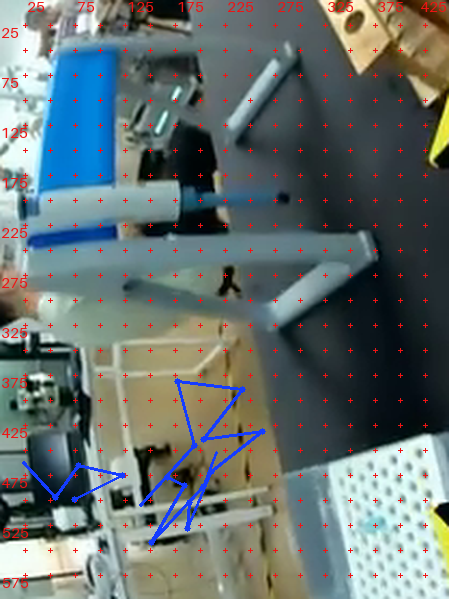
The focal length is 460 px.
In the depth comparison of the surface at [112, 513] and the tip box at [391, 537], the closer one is the tip box at [391, 537].
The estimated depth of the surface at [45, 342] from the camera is 5.73 m.
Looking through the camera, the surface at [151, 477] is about 3.29 m away.
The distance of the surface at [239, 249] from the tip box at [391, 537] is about 0.23 m.
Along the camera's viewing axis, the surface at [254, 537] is 1.97 m out.
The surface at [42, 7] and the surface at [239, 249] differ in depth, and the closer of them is the surface at [239, 249].
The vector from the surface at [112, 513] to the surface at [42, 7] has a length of 3.11 m.
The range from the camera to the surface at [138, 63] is 2.67 m.
